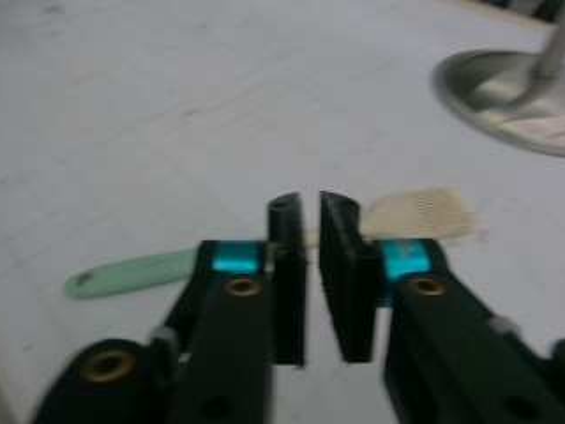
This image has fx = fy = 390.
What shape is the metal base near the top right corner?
Round, like a disc.
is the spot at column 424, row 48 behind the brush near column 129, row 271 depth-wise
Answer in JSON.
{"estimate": true}
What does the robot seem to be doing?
It seems to be reaching to pick up the brush-like utensil from the white surface.
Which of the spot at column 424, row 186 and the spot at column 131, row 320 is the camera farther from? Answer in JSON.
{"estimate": "spot at column 424, row 186"}
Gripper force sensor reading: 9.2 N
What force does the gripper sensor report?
The gripper force sensor reports 9.2 N.
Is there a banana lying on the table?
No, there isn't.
